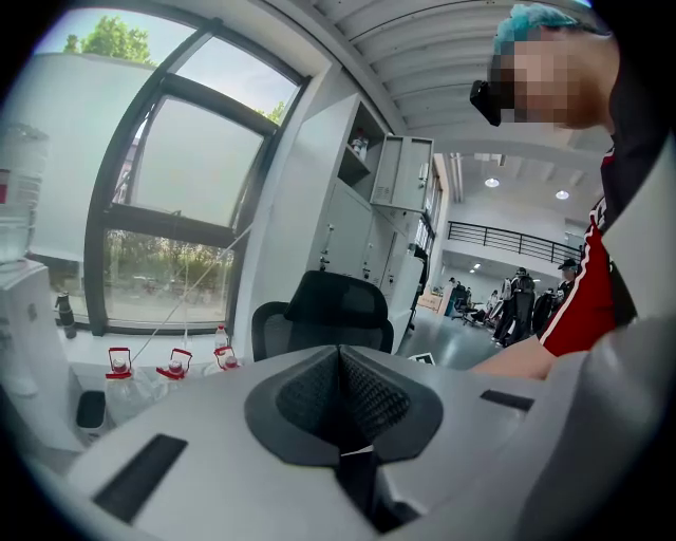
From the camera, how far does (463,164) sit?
4.455 metres

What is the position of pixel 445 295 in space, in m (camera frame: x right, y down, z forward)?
(3.454, 0.950, 4.676)

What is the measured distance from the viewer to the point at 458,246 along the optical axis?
518.6 cm

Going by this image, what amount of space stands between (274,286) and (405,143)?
996 mm

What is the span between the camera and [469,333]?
121.98 inches

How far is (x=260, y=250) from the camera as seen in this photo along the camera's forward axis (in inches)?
32.64

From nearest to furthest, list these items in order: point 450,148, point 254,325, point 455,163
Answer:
point 254,325
point 450,148
point 455,163

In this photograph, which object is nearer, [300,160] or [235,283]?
[300,160]

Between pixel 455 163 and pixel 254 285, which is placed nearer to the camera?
pixel 254 285

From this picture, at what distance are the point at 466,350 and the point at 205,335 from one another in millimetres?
3618

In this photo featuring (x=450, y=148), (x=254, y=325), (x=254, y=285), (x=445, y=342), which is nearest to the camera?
(x=254, y=325)

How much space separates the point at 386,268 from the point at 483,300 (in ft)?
19.454

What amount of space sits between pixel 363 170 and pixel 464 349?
326.0 cm

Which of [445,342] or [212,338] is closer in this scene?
[212,338]

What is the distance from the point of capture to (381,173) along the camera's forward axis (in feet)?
2.460

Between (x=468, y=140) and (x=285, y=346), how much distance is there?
2.445 m

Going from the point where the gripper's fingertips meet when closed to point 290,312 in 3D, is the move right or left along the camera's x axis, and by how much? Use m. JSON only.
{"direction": "left", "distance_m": 0.155}

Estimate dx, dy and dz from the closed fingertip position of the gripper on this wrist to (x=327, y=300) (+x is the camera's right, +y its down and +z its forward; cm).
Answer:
(-4.8, 6.0, 41.1)

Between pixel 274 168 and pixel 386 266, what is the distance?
39.03 inches

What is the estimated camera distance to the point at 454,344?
7.894 feet

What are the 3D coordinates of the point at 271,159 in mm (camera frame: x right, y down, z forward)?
(-493, -780, 982)

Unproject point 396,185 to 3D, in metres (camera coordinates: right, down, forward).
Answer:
(0.279, -0.401, 0.717)

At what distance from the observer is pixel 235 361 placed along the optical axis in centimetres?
66.8

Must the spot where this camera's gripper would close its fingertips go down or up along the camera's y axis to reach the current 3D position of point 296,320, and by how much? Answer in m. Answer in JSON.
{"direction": "down", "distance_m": 0.117}

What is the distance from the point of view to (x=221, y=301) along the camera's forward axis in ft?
3.521

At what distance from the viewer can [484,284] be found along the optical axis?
14.825ft

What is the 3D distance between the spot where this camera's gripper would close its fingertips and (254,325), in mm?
436
